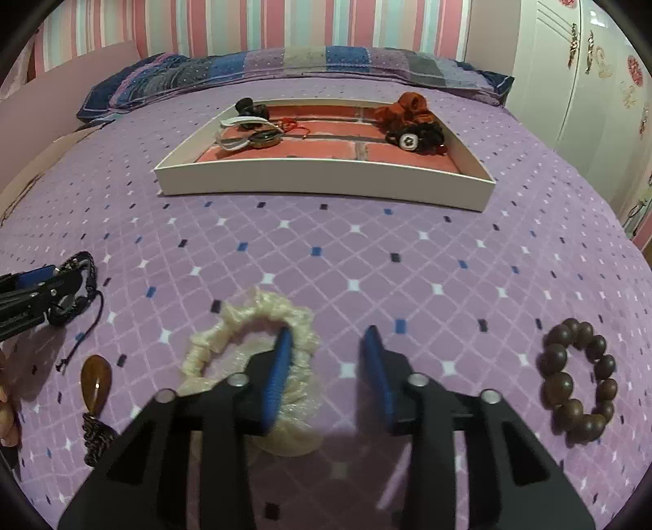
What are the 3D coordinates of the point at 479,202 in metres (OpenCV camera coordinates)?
(0.141, -0.060, 0.194)

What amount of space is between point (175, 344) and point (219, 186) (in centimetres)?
15.0

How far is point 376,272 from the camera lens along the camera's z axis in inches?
6.10

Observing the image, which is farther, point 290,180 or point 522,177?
point 522,177

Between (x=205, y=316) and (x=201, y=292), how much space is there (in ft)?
0.06

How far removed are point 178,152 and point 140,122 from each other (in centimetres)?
56.7

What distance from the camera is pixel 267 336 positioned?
0.405ft

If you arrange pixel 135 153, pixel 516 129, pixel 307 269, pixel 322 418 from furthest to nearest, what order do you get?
pixel 516 129
pixel 135 153
pixel 307 269
pixel 322 418

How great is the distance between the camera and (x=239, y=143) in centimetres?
26.5

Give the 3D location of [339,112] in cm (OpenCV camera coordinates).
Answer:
(2.1, -25.0, 35.1)

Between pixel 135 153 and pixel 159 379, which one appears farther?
pixel 135 153

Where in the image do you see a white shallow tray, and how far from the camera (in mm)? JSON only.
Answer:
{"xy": [326, 181], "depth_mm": 200}

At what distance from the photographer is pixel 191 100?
0.59 meters

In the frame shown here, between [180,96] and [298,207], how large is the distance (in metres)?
1.04

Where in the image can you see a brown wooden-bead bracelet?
(578, 383)

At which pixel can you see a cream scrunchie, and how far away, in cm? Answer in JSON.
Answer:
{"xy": [228, 330], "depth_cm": 11.7}

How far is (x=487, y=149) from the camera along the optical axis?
0.32 m

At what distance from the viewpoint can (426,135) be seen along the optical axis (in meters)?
0.27

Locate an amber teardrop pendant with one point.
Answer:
(96, 383)

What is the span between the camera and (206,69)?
2.352ft

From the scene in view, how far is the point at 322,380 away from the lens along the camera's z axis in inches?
4.30
